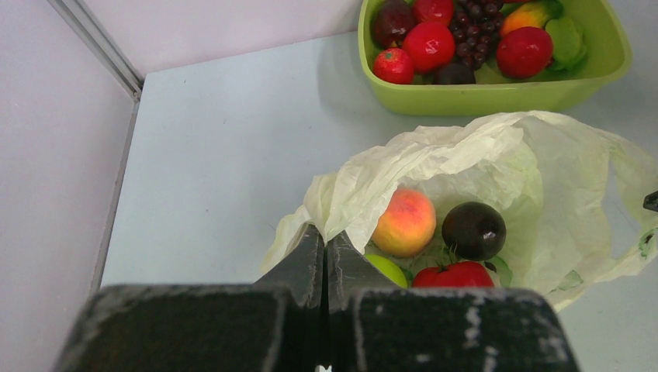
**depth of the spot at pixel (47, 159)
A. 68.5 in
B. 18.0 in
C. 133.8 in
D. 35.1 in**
B

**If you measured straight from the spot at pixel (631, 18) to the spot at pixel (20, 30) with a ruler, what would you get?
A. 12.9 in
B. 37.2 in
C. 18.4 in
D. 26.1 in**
B

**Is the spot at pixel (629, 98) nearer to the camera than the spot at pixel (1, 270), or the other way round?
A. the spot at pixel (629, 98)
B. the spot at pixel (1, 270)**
B

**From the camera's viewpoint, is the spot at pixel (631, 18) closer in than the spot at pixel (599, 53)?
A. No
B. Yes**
A

